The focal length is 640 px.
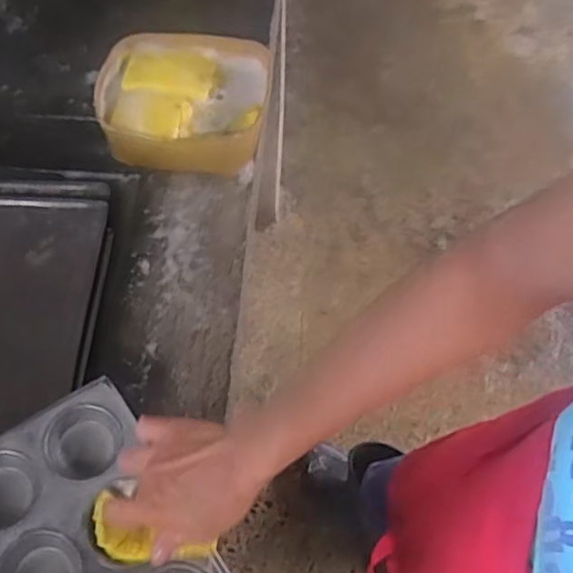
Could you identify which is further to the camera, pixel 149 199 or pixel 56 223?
pixel 56 223

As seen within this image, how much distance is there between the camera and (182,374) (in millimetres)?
627

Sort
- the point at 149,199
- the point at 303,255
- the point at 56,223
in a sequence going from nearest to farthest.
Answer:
1. the point at 149,199
2. the point at 56,223
3. the point at 303,255

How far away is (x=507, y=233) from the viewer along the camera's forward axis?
1.264 feet

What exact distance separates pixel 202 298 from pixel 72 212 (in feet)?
0.904

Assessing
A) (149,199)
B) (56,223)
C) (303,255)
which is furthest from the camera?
(303,255)

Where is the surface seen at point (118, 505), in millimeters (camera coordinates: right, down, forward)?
(-121, 155, 430)

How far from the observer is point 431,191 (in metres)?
1.761

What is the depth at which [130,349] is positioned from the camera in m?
0.635

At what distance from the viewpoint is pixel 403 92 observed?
6.417 ft

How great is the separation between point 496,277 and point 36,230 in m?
0.624

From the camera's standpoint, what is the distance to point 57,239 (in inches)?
31.91

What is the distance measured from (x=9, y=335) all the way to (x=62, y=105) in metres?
0.310

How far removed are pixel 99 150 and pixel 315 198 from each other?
0.906 meters

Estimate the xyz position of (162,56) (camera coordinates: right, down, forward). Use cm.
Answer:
(-16.1, -28.8, 79.3)

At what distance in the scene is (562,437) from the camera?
285 mm

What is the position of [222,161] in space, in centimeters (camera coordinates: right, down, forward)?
(-8.2, -14.7, 75.6)

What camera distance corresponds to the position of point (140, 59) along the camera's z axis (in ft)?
2.560

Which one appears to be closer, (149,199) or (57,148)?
(149,199)

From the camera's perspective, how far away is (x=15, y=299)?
763mm

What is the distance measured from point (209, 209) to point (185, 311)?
14.0 centimetres

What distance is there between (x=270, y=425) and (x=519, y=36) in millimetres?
2005

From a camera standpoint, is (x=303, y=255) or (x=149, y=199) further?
(x=303, y=255)
